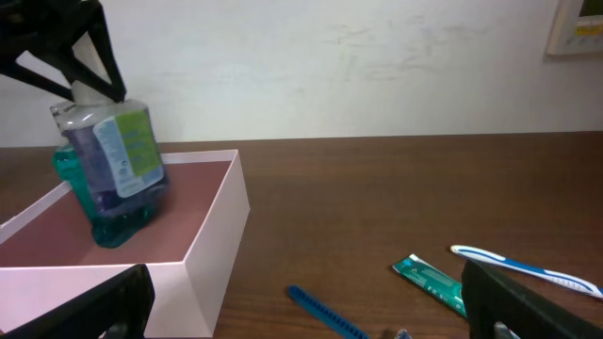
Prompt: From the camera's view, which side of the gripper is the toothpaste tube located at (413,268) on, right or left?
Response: Right.

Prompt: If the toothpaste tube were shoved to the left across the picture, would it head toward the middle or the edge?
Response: The middle.

